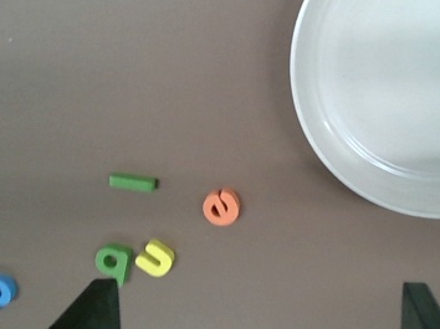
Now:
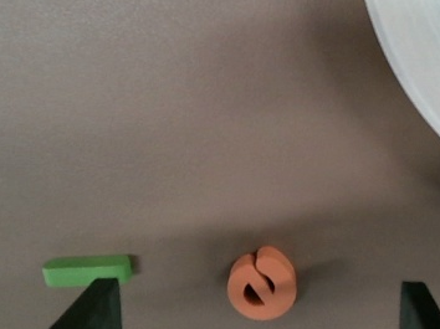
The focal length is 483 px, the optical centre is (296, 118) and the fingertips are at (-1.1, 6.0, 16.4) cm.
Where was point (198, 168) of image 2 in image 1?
[199, 140]
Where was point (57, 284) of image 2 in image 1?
[116, 186]
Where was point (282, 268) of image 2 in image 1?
[233, 200]
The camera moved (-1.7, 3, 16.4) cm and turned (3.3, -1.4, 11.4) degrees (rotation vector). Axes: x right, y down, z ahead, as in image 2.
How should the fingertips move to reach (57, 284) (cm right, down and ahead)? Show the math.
Match in image 1: (116, 186)
Lens distortion: small
With the camera's turn undone = (116, 186) rotated by (-3.3, 1.4, -11.4) degrees = (147, 247)
Disparity in x = 147 − 57 = 90 px
Pixels from centre = 147 − 296 = -149 px
Depth = (focal length × move right − pixels from centre × move ahead) ÷ disparity = (483 × (-1.7) − (-149) × 16.4) ÷ 90 = (-821.1 − (-2443.6)) ÷ 90 = 1622.5 ÷ 90 = 18.0 cm
Right of the camera = (x − centre x) × depth ÷ focal length = (57 − 296) × 18.0 ÷ 483 = -8.9 cm
Down from the camera = (y − centre y) × depth ÷ focal length = (284 − 118) × 18.0 ÷ 483 = 6.2 cm
From the fingertips = (right, down, depth) − fingertips = (-8.9, 6.2, 18.0) − (-1.1, 6.0, 16.4) = (-7.8, 0.2, 1.6) cm
Would closing now pinch that exact spot? no
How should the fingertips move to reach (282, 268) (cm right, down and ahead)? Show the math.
Match in image 1: (233, 200)
Lens distortion: small
With the camera's turn undone = (233, 200) rotated by (-3.3, 1.4, -11.4) degrees = (265, 238)
Disparity in y = 238 − 268 = -30 px
Pixels from centre = 238 − 118 = 120 px
Depth = (focal length × move down − pixels from centre × move ahead) ÷ disparity = (483 × 3 − 120 × 16.4) ÷ (-30) = (1449 − 1968) ÷ (-30) = -519 ÷ (-30) = 17.3 cm
Right of the camera = (x − centre x) × depth ÷ focal length = (282 − 296) × 17.3 ÷ 483 = -0.5 cm
Down from the camera = (y − centre y) × depth ÷ focal length = (268 − 118) × 17.3 ÷ 483 = 5.4 cm
From the fingertips = (right, down, depth) − fingertips = (-0.5, 5.4, 17.3) − (-1.1, 6.0, 16.4) = (0.6, -0.6, 0.9) cm
Would closing now pinch that exact spot? maybe
